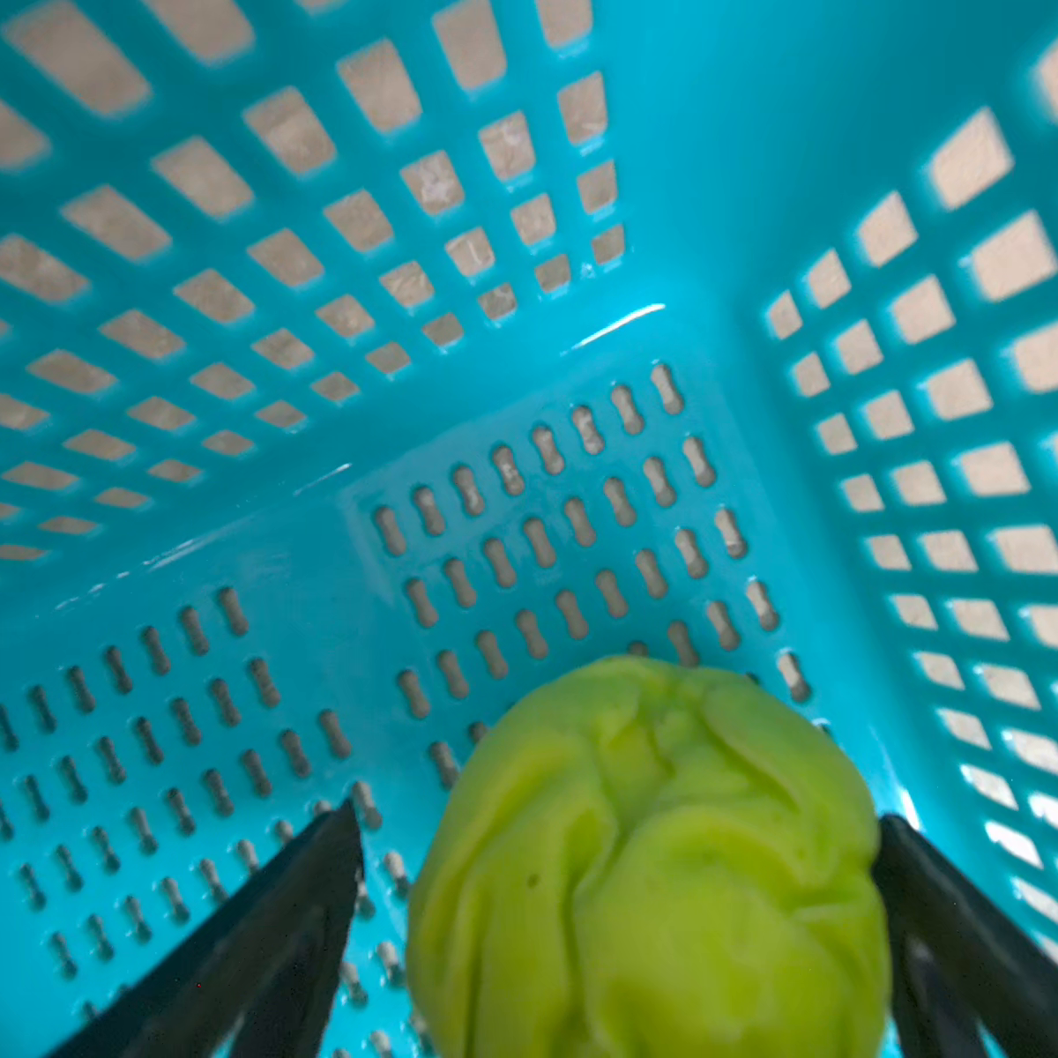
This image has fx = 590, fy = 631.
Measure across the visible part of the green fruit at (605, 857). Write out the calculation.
Physical span ≈ 6.0 cm
Opposite edges: (428, 857), (873, 857)
Span in the image = 873 − 428 = 445 px
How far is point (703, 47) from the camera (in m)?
0.069
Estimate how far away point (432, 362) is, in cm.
10.7
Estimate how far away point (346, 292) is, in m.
0.085
